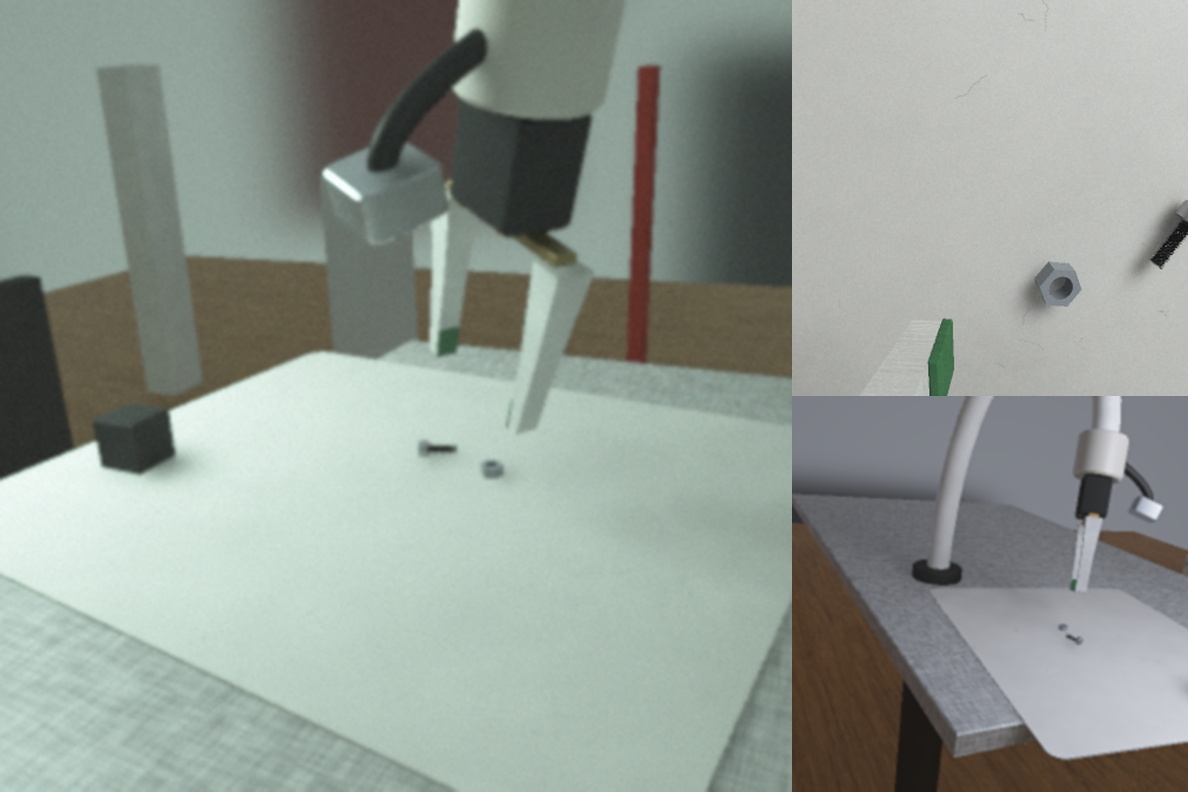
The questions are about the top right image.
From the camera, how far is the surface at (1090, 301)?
Around 20cm
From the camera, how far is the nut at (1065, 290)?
Around 19cm
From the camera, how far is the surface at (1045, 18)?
Around 17cm
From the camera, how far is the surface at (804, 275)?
Around 18cm
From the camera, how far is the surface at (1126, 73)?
Around 18cm
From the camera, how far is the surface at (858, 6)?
Around 16cm
